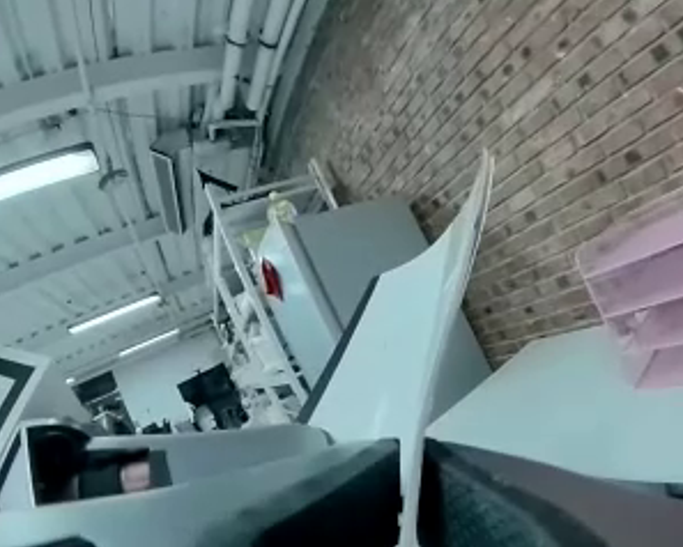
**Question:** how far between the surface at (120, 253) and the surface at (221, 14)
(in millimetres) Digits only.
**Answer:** 2606

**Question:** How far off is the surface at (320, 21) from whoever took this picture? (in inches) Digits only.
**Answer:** 60

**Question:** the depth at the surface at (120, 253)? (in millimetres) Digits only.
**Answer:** 3360

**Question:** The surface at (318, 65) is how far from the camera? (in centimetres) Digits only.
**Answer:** 165

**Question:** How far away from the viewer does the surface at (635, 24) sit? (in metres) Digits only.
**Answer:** 0.50

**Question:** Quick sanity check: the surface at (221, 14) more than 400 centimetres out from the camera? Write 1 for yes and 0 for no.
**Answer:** 0

